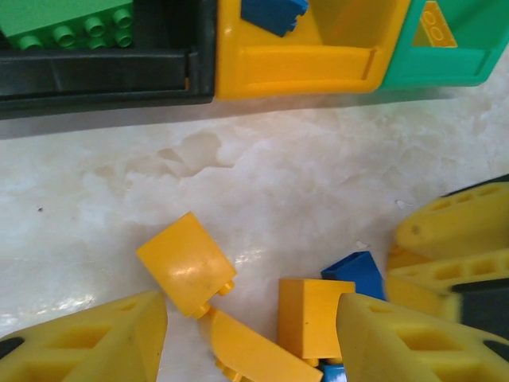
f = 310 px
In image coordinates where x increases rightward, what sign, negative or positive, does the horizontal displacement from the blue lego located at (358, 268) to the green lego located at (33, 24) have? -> negative
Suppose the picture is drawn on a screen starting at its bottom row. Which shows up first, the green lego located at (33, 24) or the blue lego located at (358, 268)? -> the blue lego
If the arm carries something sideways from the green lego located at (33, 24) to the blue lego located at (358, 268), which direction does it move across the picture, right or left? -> right
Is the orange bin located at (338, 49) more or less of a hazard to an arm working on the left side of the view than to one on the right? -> less
